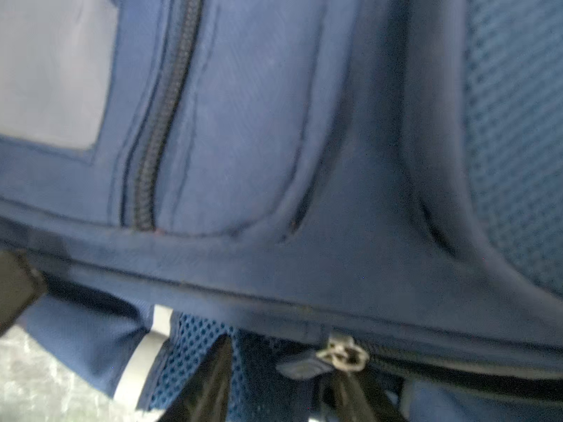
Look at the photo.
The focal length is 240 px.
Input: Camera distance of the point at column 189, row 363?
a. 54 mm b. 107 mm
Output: b
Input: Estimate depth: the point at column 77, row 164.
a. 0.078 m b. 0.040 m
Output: a
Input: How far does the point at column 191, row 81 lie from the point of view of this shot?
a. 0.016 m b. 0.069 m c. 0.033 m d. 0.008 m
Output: b
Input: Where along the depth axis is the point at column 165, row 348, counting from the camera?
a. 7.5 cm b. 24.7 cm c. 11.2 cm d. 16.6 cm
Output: c
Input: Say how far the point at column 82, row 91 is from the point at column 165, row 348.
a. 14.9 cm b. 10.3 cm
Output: b
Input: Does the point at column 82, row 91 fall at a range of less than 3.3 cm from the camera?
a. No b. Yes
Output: a
